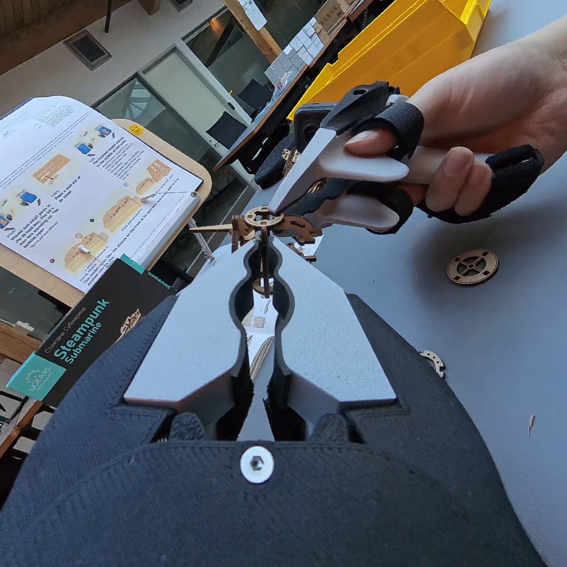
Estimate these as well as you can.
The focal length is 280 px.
**Question:** Tell me how far into the scene pixel <90, 109> sits, measured from the camera.
**Answer:** Maybe 48.5 cm.

**Question:** Which sits further from the lens, pixel <510, 518> or pixel <520, 137>?
**Answer:** Pixel <520, 137> sits farther back.

**Question:** Looking at this photo, is pixel <317, 455> or pixel <5, 108> farther from where the picture was taken?
**Answer:** That's pixel <5, 108>.

**Question:** Who's farther from the camera here, pixel <83, 63> or pixel <436, 148>?
**Answer:** That's pixel <83, 63>.

**Question:** Distance of pixel <520, 137> relative to pixel <317, 455>?
**Answer:** ~21.7 cm

